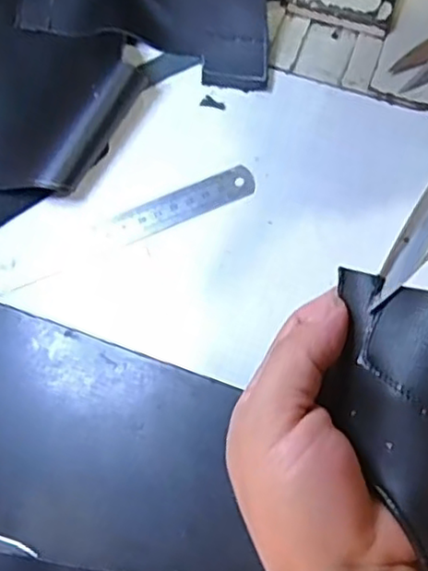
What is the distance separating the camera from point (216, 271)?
1.286ft

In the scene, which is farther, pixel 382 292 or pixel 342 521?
pixel 382 292

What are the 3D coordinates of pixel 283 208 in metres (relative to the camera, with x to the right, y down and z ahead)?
(0.042, -0.044, 0.397)

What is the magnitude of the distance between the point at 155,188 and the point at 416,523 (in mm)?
276

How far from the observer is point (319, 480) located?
0.19 m

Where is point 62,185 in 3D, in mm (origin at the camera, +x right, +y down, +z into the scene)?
(-84, -54, 406)

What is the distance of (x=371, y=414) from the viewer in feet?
0.69

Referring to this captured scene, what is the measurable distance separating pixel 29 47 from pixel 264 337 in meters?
0.23

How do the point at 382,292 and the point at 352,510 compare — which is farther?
the point at 382,292

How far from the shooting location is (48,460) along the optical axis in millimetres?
352

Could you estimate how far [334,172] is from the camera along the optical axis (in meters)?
0.40

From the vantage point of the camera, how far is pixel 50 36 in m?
0.45

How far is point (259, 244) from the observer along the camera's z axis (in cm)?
39.4

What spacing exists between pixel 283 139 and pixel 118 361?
166 mm

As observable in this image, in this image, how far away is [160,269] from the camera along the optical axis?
400 millimetres

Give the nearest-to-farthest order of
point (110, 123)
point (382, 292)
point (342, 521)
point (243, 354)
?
point (342, 521), point (382, 292), point (243, 354), point (110, 123)

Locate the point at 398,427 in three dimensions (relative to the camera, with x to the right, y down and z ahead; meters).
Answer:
(0.059, 0.045, 0.202)

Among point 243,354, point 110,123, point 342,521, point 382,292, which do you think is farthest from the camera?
point 110,123

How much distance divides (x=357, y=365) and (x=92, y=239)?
9.23 inches

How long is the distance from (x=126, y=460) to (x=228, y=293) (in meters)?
0.11

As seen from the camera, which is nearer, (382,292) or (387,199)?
(382,292)

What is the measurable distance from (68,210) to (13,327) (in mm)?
82

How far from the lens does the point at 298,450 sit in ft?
0.65
